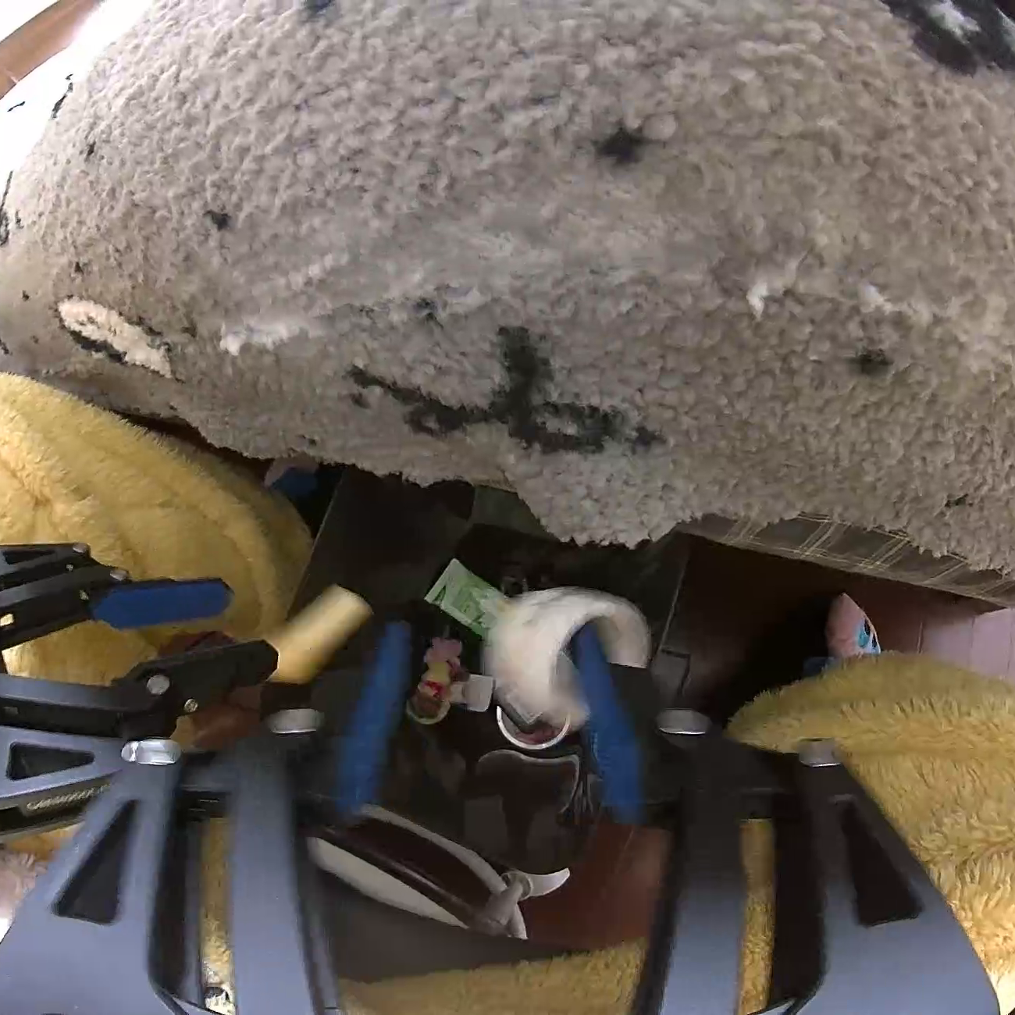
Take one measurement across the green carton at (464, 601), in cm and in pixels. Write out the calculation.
Actual size ≈ 4.3 cm
Edges: (453, 618), (482, 578)
Size in the image = sqrt((482 - 453)^2 + (618 - 578)^2) = 49 px
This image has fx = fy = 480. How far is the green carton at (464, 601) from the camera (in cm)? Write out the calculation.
Distance = focal length * actual size / size in the image = 480 * 4.3 / 49 = 42.1 cm
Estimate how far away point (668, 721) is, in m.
0.078
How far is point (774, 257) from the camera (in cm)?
6.2
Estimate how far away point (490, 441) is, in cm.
15.6
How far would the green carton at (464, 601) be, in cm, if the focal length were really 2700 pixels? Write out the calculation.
Distance = focal length * actual size / size in the image = 2700 * 4.3 / 49 = 236.9 cm
